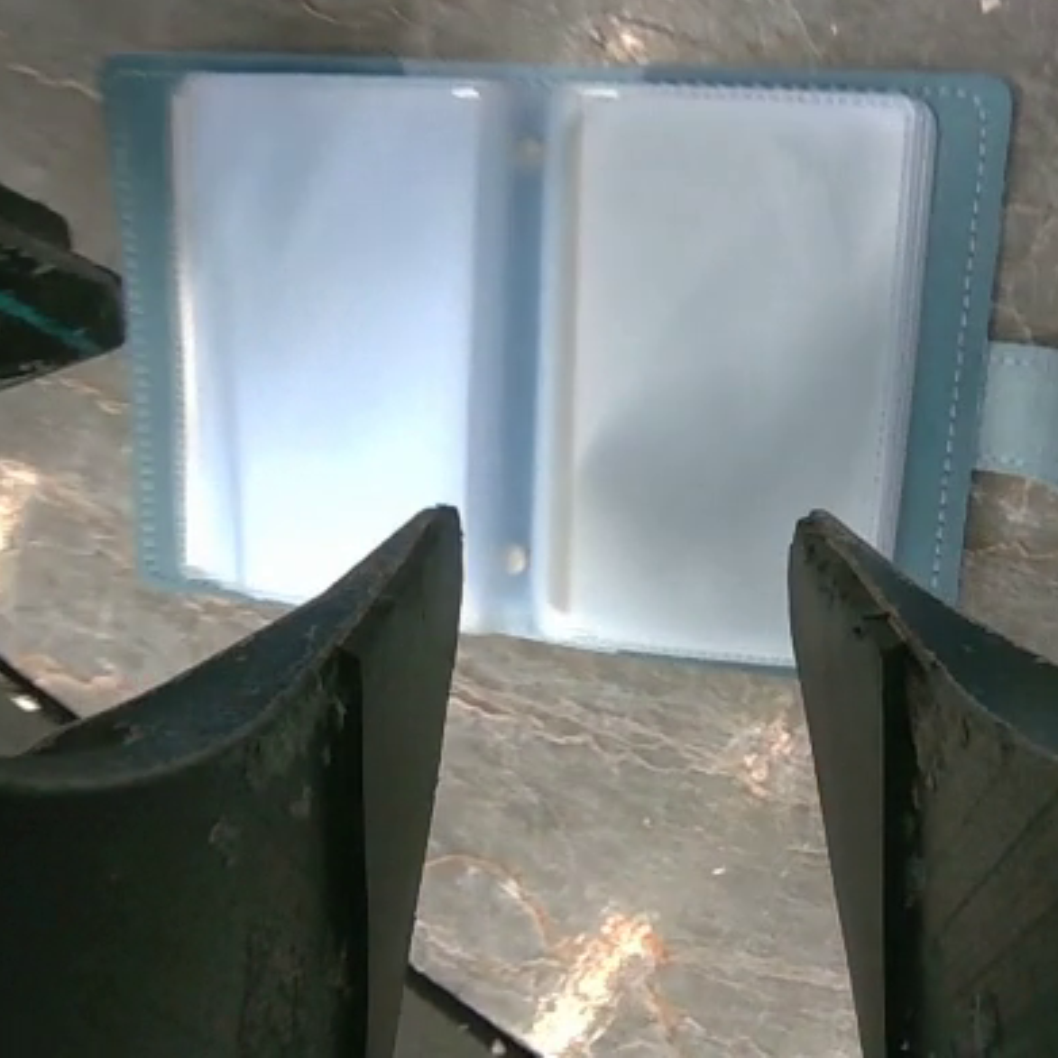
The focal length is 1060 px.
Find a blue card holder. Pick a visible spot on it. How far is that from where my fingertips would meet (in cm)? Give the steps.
Where the fingertips would meet: at (621, 537), depth ≈ 14.9 cm
Blue card holder: at (637, 315), depth ≈ 17.8 cm
Ahead = object depth - fingertip depth = 17.8 - 14.9 = 2.9 cm
Right of the fingertips ≈ 0.2 cm
Down from the fingertips ≈ -3.4 cm
Distance = √(ahead² + right² + down²) = √(2.9² + 0.2² + (-3.4)²) = 4.5 cm
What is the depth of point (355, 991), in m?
0.09
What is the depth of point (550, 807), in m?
0.21
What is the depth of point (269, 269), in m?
0.19
